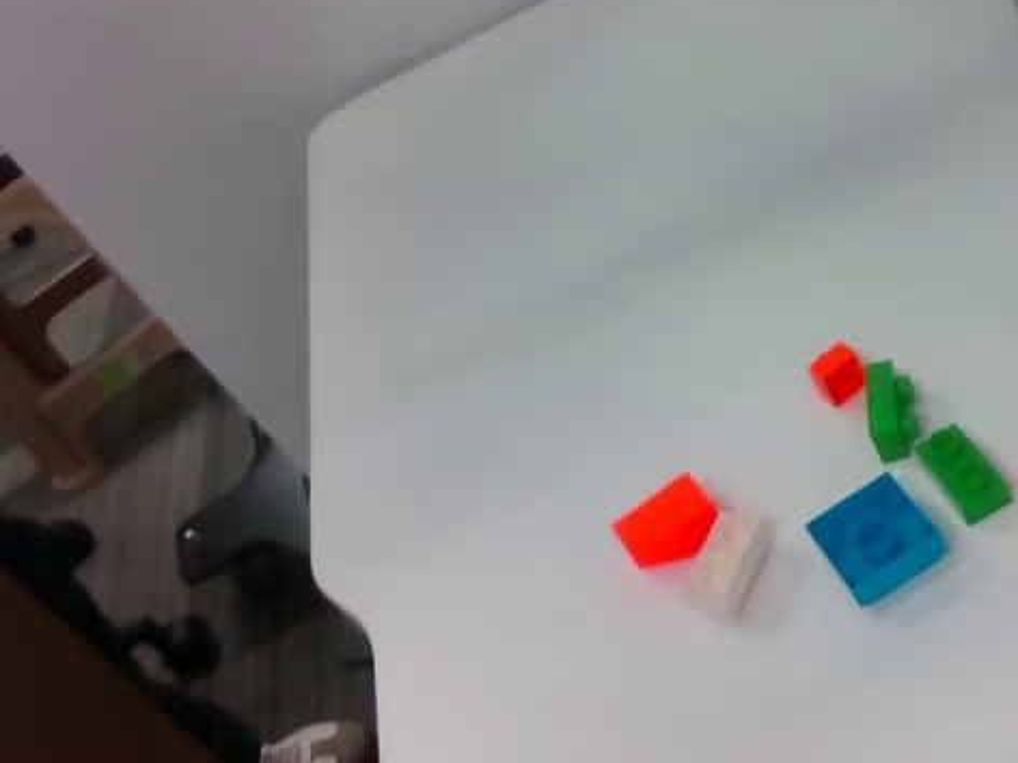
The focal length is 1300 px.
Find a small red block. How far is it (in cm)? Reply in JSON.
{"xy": [669, 529], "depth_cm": 42.4}
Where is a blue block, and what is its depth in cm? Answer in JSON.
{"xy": [874, 535], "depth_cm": 39.4}
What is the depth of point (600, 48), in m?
0.717
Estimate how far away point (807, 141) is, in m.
0.574
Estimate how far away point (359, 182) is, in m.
0.718
